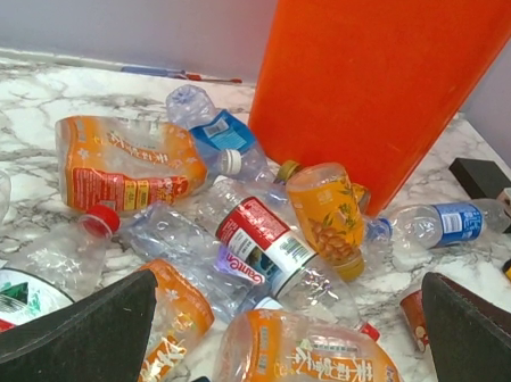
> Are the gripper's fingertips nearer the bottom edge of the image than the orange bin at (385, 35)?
yes
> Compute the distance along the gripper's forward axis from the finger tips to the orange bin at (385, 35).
37.6 cm
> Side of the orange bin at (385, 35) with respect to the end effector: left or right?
right
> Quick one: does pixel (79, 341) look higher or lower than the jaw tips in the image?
lower
